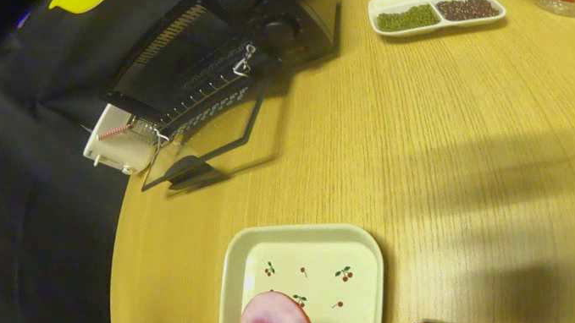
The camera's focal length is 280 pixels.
depth excess of the spot at pixel column 145, row 268 over the spot at pixel column 305, row 196 (centimeters) = 17
depth reading for the spot at pixel column 467, row 230 (centimeters) = 13
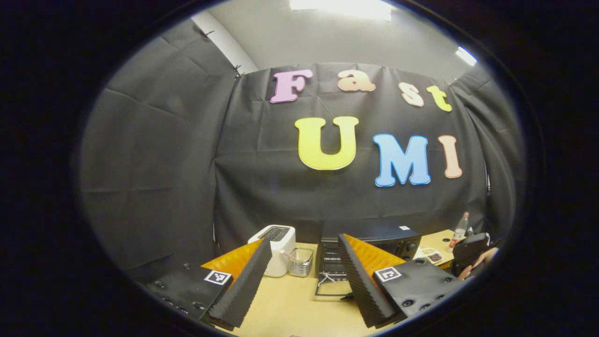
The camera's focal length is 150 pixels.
depth reading for the spot at pixel column 295, row 60 (centimeters) = 192
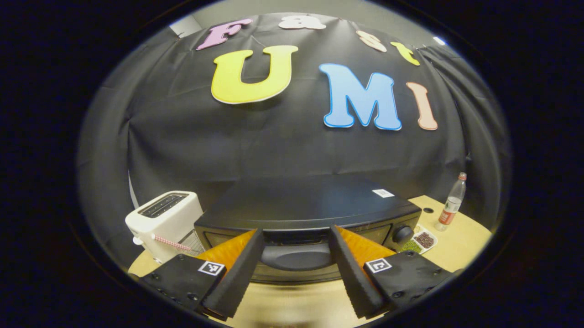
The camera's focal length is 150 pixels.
depth reading for the spot at pixel column 235, row 116 (centimeters) = 43
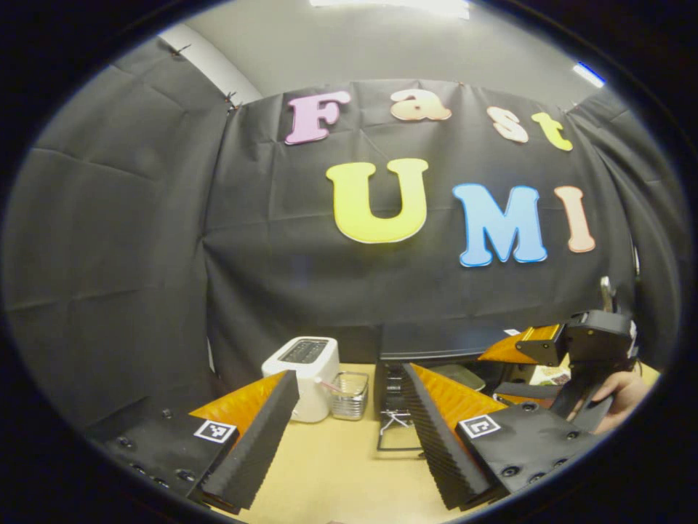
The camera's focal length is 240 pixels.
depth reading for the spot at pixel column 404, row 260 (centimeters) = 72
